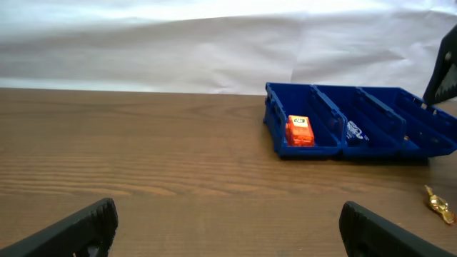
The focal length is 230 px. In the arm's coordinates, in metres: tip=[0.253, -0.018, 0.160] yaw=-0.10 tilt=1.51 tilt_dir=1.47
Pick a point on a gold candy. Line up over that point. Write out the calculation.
Gold candy: pixel (437, 203)
Going straight down, the gripper lands: below the image
Error right in the image ≈ 0.293 m
Error up in the image ≈ 0.174 m
Image right, in the arm's axes = (cos(yaw), sin(yaw)) = (cos(-0.10), sin(-0.10)) = (0.995, -0.100)
Image up, in the arm's axes = (-sin(yaw), cos(yaw)) = (0.100, 0.995)
Move = error right * image right + error up * image up = 0.293 * (0.995, -0.100) + 0.174 * (0.100, 0.995) = (0.309, 0.144) m
New position = tip + move = (0.253, -0.018) + (0.309, 0.144) = (0.562, 0.126) m
Length of the move = sqrt(0.309^2 + 0.144^2) = 0.341 m
Lined up already (within 0.02 m)? 0.341 >= 0.02, so no
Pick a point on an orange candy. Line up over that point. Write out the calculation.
Orange candy: pixel (298, 130)
Going straight down, the gripper lands: below the image
Error right in the image ≈ 0.118 m
Error up in the image ≈ 0.280 m
Image right, in the arm's axes = (cos(yaw), sin(yaw)) = (cos(-0.10), sin(-0.10)) = (0.995, -0.100)
Image up, in the arm's axes = (-sin(yaw), cos(yaw)) = (0.100, 0.995)
Move = error right * image right + error up * image up = 0.118 * (0.995, -0.100) + 0.280 * (0.100, 0.995) = (0.145, 0.267) m
New position = tip + move = (0.253, -0.018) + (0.145, 0.267) = (0.398, 0.249) m
Length of the move = sqrt(0.145^2 + 0.267^2) = 0.304 m
Lined up already (within 0.02 m)? 0.304 >= 0.02, so no
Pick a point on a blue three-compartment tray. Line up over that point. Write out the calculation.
Blue three-compartment tray: pixel (390, 114)
Going straight down, the gripper lands: below the image
Error right in the image ≈ 0.270 m
Error up in the image ≈ 0.300 m
Image right, in the arm's axes = (cos(yaw), sin(yaw)) = (cos(-0.10), sin(-0.10)) = (0.995, -0.100)
Image up, in the arm's axes = (-sin(yaw), cos(yaw)) = (0.100, 0.995)
Move = error right * image right + error up * image up = 0.270 * (0.995, -0.100) + 0.300 * (0.100, 0.995) = (0.299, 0.271) m
New position = tip + move = (0.253, -0.018) + (0.299, 0.271) = (0.552, 0.253) m
Length of the move = sqrt(0.299^2 + 0.271^2) = 0.404 m
Lined up already (within 0.02 m)? 0.404 >= 0.02, so no
